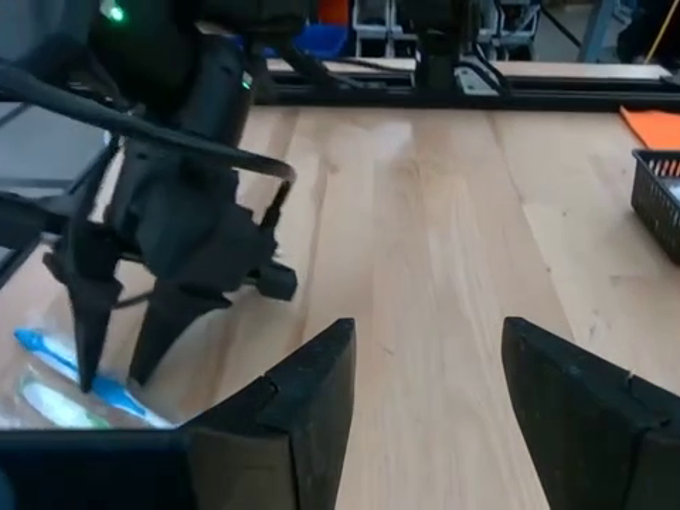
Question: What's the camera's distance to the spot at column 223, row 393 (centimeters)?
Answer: 28.6 centimeters.

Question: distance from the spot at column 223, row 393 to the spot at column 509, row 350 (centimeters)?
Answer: 22.6 centimeters.

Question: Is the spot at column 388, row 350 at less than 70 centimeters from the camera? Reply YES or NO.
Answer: YES.

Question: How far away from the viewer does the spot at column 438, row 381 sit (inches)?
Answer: 11.2 inches.

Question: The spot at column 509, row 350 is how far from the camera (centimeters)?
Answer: 9.8 centimeters.

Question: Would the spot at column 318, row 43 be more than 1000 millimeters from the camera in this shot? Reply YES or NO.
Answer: YES.

